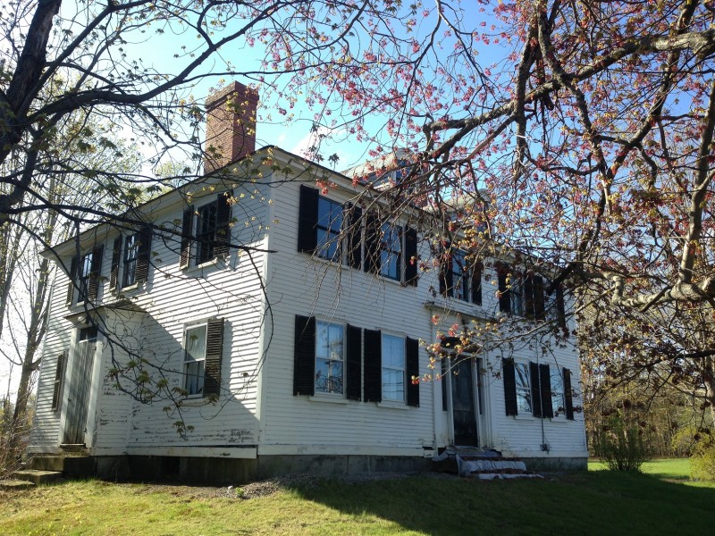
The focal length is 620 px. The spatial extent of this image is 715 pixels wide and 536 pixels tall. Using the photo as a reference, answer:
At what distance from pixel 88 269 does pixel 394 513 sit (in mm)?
12433

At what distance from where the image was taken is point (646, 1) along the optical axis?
7012 mm

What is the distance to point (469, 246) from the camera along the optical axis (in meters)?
8.29

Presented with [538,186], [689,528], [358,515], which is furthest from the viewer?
[689,528]

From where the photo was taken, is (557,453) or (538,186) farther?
(557,453)

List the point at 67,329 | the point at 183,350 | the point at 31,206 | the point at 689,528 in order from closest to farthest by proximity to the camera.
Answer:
1. the point at 31,206
2. the point at 689,528
3. the point at 183,350
4. the point at 67,329

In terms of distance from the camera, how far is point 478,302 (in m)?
17.6

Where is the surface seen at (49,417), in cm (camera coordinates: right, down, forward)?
(-797, 388, 1611)

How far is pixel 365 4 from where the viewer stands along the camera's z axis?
721 cm

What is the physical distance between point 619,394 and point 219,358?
32.7 feet

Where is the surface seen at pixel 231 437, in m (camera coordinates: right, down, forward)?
(-2.42, 3.26, 11.97)

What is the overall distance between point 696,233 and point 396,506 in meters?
6.27

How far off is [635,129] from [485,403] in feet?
33.4

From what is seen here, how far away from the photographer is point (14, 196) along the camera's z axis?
6590mm

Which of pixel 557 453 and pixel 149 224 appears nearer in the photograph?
pixel 149 224

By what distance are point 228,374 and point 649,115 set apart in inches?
360

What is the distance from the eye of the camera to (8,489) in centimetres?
1188

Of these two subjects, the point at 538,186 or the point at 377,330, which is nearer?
the point at 538,186

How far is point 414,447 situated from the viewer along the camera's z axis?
14.5m

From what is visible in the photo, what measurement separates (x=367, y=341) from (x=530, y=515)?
16.1 feet

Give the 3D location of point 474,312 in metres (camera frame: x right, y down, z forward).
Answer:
(3.23, 1.23, 17.25)

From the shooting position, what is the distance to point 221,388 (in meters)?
11.6

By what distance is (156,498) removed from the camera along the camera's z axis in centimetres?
1032
